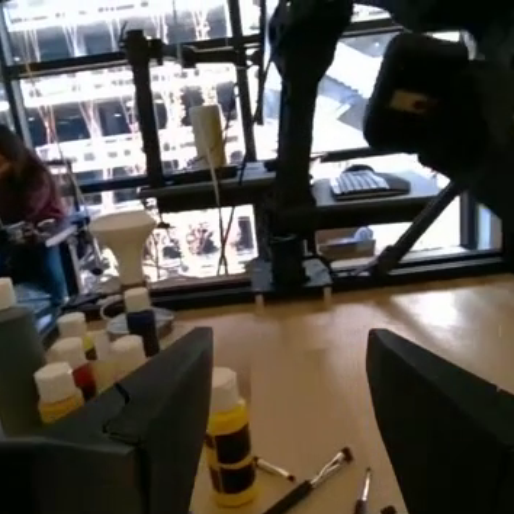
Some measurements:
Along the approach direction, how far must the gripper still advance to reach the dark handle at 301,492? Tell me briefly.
0.169 metres from the fingertips.
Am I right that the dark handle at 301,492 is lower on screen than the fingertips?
Yes.
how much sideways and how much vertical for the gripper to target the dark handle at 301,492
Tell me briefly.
0.030 metres right and 0.218 metres down, then it's aligned.
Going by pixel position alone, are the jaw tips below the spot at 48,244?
Yes.
